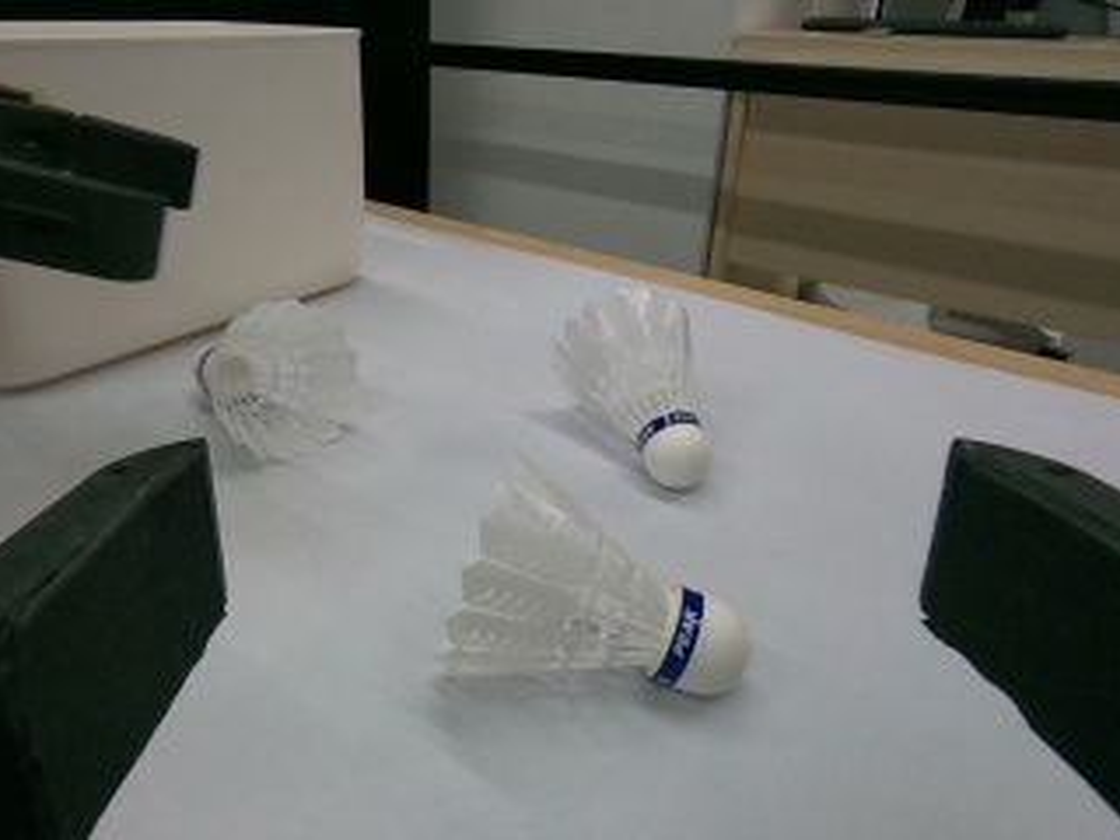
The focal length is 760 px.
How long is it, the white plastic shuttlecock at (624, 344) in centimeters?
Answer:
6.8
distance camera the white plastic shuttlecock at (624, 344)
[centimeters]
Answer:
30.5
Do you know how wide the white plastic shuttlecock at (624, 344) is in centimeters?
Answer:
4.5
